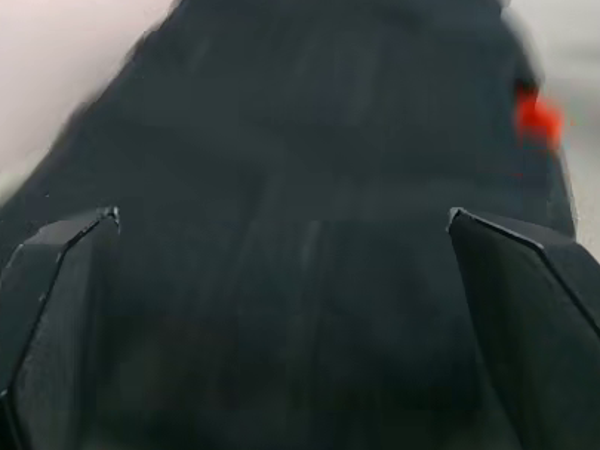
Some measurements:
Which lies at the greater depth: the surface at 298,108 or the surface at 292,175?
surface at 298,108
Which lies at the greater depth: the surface at 276,323 or the surface at 467,160?
surface at 467,160
distance from camera to the surface at 340,252 in m? Just the number.
0.114
Work out how far the surface at 473,277 is from the camera's viewpoint. (Unit: m) Just the number.
0.100
